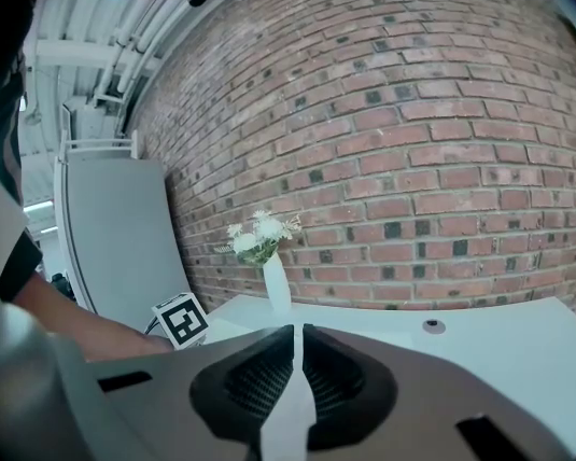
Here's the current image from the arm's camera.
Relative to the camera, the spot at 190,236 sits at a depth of 0.82 m.
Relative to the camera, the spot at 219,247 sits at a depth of 0.70 m.
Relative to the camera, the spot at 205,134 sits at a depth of 0.63 m.
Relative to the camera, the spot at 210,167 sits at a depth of 0.64 m.
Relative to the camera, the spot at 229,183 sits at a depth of 0.60 m.
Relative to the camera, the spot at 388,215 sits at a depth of 0.36 m.
